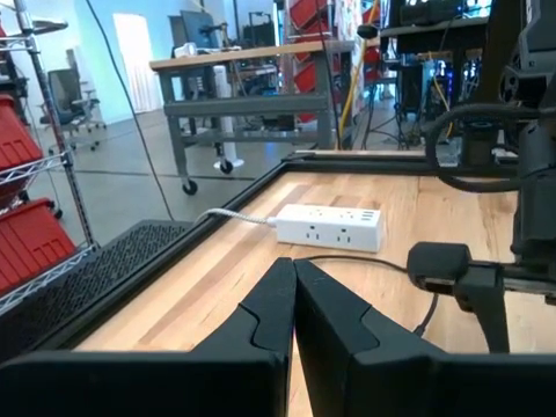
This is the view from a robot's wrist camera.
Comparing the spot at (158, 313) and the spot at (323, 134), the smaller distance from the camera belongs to the spot at (158, 313).
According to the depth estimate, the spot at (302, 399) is 0.9 feet from the camera.
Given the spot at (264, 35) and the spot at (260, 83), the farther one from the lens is the spot at (264, 35).
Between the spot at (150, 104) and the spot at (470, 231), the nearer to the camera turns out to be the spot at (470, 231).
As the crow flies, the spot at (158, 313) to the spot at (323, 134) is 6.4 feet.
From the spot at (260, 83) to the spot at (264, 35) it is 5.2 feet.
